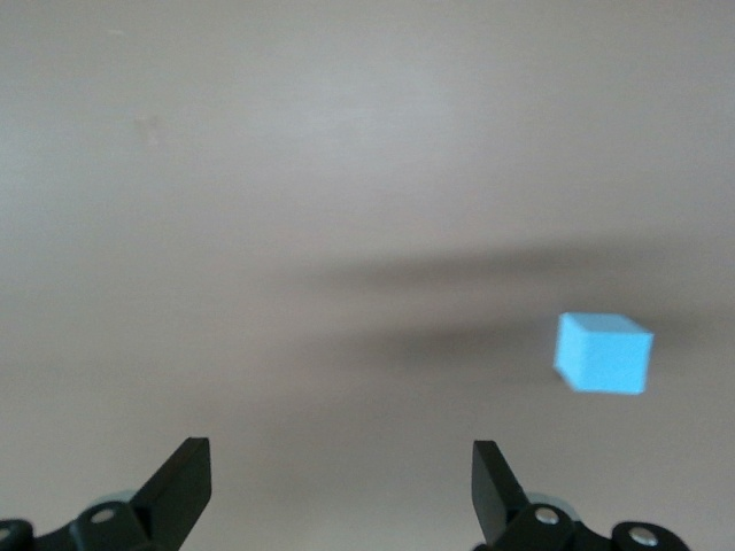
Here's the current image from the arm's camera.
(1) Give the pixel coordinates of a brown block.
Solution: I don't see any brown block in this image.
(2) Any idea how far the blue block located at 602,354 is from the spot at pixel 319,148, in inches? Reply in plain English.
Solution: Approximately 12.8 in.
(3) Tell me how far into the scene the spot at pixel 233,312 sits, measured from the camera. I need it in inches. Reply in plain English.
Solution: Maybe 18.8 in.
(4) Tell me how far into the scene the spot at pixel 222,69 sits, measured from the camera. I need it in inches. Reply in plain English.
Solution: 16.4 in.
